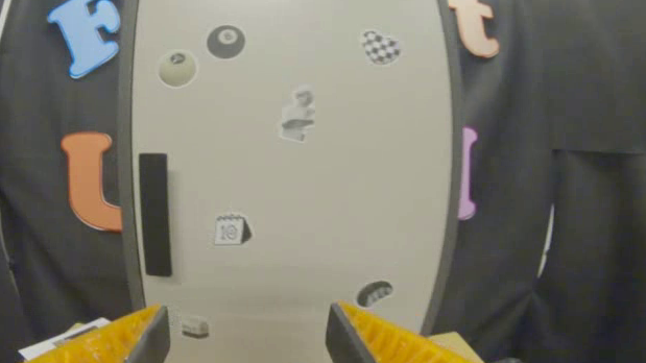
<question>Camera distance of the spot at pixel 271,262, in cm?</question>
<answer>42.9</answer>
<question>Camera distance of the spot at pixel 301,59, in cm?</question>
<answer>40.8</answer>
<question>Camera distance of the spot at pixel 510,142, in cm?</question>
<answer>140.0</answer>
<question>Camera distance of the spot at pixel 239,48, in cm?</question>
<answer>39.3</answer>
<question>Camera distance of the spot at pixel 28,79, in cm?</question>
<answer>74.5</answer>
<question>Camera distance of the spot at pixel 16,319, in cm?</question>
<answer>69.6</answer>
